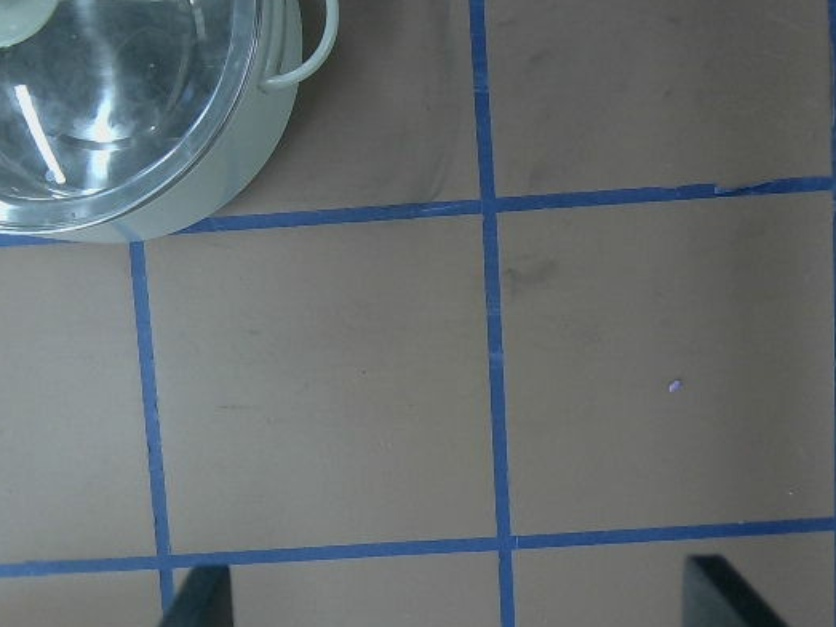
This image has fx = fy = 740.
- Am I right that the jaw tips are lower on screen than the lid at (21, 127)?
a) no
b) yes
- b
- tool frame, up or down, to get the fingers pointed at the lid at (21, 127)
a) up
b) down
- a
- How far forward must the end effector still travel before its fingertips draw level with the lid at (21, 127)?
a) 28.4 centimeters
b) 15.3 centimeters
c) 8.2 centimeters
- a
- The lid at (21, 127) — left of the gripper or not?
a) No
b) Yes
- b
